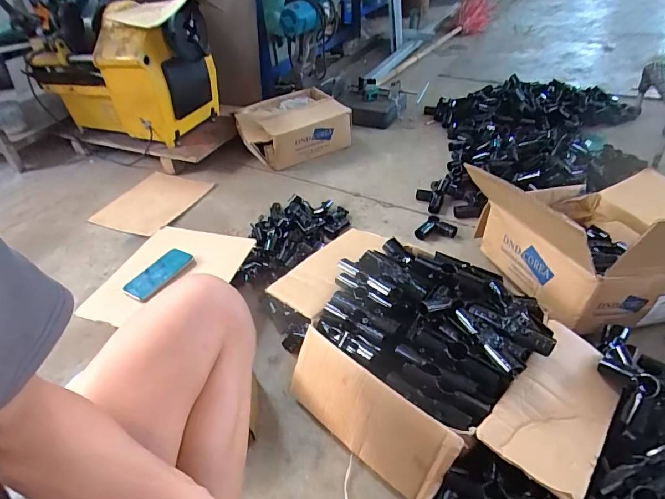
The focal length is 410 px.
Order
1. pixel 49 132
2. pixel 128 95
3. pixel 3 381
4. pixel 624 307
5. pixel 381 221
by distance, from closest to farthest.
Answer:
pixel 3 381, pixel 624 307, pixel 381 221, pixel 128 95, pixel 49 132

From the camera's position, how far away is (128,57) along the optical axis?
51.86 inches

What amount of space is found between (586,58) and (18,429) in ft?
8.92

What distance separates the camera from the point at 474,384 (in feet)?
1.96

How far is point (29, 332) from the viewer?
30.0 centimetres

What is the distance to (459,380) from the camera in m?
0.60

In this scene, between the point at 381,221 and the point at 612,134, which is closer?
the point at 381,221

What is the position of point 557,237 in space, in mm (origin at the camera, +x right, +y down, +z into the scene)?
(417, -23, 770)

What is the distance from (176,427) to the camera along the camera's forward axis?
466mm

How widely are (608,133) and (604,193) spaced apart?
2.236 feet

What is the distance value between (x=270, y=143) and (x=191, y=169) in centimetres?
31.1

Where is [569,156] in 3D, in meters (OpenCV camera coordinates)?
(0.665, -0.260, 1.162)

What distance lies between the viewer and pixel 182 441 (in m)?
0.46

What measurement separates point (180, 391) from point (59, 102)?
1557mm

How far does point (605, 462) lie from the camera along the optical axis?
58.0cm

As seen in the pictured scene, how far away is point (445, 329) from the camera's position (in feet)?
2.23

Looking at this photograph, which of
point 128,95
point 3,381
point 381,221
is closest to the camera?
point 3,381

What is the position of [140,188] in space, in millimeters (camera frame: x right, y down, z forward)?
(-666, -213, 1440)

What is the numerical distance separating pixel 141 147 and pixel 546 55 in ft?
6.75

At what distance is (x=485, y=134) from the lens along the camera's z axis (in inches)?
56.19

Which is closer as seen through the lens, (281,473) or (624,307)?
(281,473)

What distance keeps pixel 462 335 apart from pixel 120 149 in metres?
1.46

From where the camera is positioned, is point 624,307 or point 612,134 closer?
point 624,307
